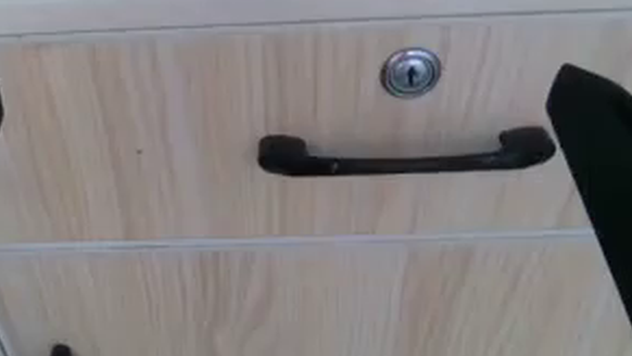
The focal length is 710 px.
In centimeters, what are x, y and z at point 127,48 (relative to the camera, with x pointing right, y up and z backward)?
(-7.8, 5.3, -28.3)

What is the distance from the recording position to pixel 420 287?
43.9 centimetres

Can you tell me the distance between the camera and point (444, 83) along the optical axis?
1.063 ft

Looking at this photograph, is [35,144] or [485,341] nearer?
[35,144]

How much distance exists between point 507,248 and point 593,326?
0.389 ft

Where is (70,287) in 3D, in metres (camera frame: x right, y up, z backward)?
(-0.142, -0.064, -0.401)

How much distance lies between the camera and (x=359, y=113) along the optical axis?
1.076 feet

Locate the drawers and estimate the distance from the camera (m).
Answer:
(407, 144), 0.346 m

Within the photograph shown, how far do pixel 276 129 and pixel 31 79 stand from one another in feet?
0.366

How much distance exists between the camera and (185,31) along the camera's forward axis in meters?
0.281

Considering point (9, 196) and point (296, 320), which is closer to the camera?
point (9, 196)

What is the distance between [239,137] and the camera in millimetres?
328

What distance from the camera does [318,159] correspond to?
1.096ft

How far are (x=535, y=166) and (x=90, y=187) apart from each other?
22.1cm

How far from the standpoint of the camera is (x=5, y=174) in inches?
12.90

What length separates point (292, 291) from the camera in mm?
425

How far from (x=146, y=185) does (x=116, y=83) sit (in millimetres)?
66
